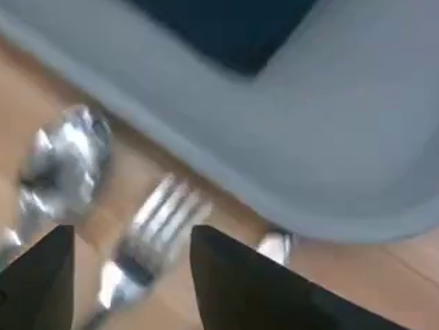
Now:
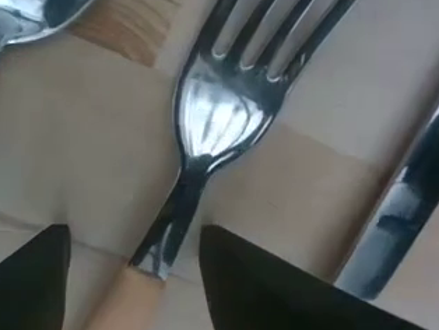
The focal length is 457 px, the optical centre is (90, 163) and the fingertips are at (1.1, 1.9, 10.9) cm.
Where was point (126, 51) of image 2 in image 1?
[89, 241]
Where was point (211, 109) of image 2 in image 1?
[118, 277]
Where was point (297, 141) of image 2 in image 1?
[158, 310]
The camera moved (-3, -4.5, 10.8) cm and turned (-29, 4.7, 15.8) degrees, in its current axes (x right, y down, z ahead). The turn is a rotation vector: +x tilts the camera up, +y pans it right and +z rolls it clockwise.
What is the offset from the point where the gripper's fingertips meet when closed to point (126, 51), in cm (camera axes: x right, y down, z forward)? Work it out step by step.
Match in image 1: (89, 241)
Lens distortion: small
Without the rotation = (89, 241) rotated by (29, -4.7, -15.8) degrees = (39, 8)
Parallax in x = 39 - 126 = -87 px
Pixels from centre = 39 - 90 = -51 px
Depth = (focal length * move right - pixels from centre * move ahead) / parallax = (457 * (-3) - (-51) * 10.8) / (-87) = (-1371 - (-550.8)) / (-87) = -820.2 / (-87) = 9.4 cm
Right of the camera = (x - centre x) * depth / focal length = (126 - 90) * 9.4 / 457 = 0.7 cm
Down from the camera = (y - centre y) * depth / focal length = (51 - 163) * 9.4 / 457 = -2.3 cm
From the fingertips = (right, down, depth) - fingertips = (0.7, -2.3, 9.4) - (1.1, 1.9, 10.9) = (-0.4, -4.2, -1.5) cm
Between the fingers? no
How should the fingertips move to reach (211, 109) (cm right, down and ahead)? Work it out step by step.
Match in image 1: (118, 277)
Lens distortion: small
Without the rotation = (118, 277) rotated by (29, -4.7, -15.8) degrees = (78, 37)
Parallax in x = 78 - 211 = -133 px
Pixels from centre = 78 - 90 = -12 px
Depth = (focal length * move right - pixels from centre * move ahead) / parallax = (457 * (-3) - (-12) * 10.8) / (-133) = (-1371 - (-129.6)) / (-133) = -1241.4 / (-133) = 9.3 cm
Right of the camera = (x - centre x) * depth / focal length = (211 - 90) * 9.3 / 457 = 2.5 cm
Down from the camera = (y - centre y) * depth / focal length = (109 - 163) * 9.3 / 457 = -1.1 cm
From the fingertips = (right, down, depth) - fingertips = (2.5, -1.1, 9.3) - (1.1, 1.9, 10.9) = (1.4, -3.0, -1.6) cm
Between the fingers? no
